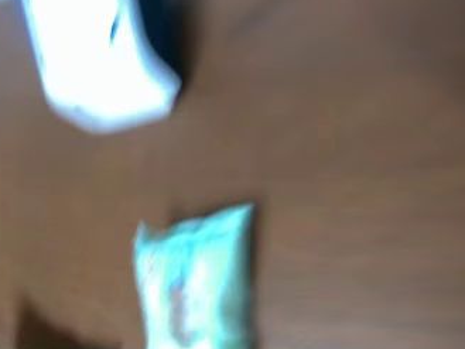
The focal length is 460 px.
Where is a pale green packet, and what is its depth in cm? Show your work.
Position in the image: (191, 259)
Edges: (144, 317), (249, 311)
Span in pixels = sqrt((249 - 144)^2 + (317 - 311)^2) = 105 px
Actual span ≈ 7.0 cm
Distance from the camera = focal length * actual span / span in pixels = 460 * 7.0 / 105 = 30.7 cm
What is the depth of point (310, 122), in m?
0.298
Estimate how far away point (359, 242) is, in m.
0.274
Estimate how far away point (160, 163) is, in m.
0.353
